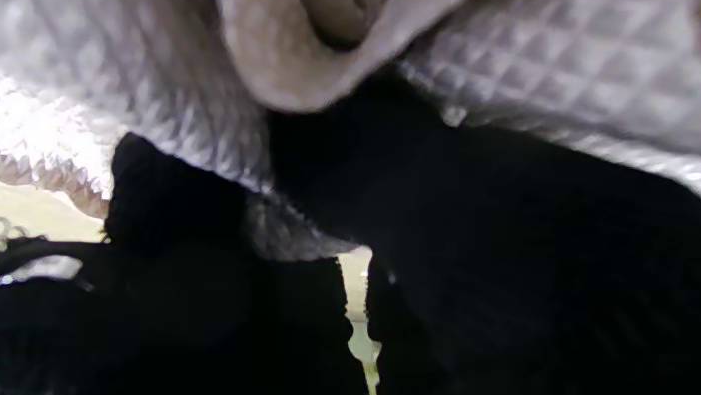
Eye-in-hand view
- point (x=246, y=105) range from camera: 8.3 centimetres
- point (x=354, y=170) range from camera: 7.8 centimetres
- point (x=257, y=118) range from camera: 8.5 centimetres
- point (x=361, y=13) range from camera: 8.6 centimetres
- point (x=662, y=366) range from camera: 5.4 centimetres
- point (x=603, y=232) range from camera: 5.9 centimetres
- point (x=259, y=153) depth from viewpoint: 8.6 centimetres
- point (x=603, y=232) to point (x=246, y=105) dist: 5.1 centimetres
